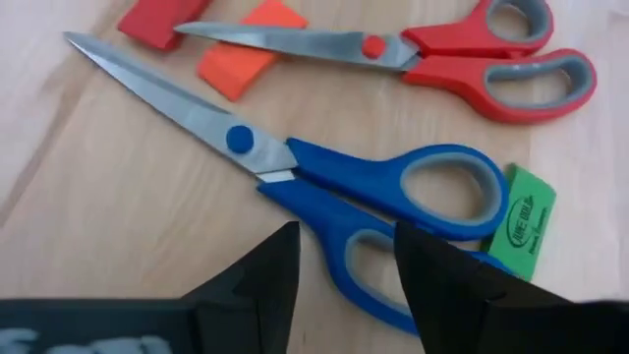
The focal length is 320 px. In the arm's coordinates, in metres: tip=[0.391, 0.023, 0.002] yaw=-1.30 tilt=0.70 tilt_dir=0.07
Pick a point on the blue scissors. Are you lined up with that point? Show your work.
Blue scissors: at (335, 177)
Spot straight below the gripper: (345, 233)
Gap right in the picture ≈ -0.003 m
Gap up in the picture ≈ 0.020 m
Picture right, in the arm's axes = (cos(yaw), sin(yaw)) = (cos(-1.30), sin(-1.30)) = (0.267, -0.964)
Picture up, in the arm's axes = (-sin(yaw), cos(yaw)) = (0.964, 0.267)
Move = gap right · picture right + gap up · picture up = -0.003 · (0.267, -0.964) + 0.020 · (0.964, 0.267) = (0.018, 0.008) m
Goal = tip + move = (0.391, 0.023) + (0.018, 0.008) = (0.409, 0.031) m
Length of the move = √(0.018² + 0.008²) = 0.01970 m
Lined up (within 0.02 m)? 0.01970 < 0.02, so yes
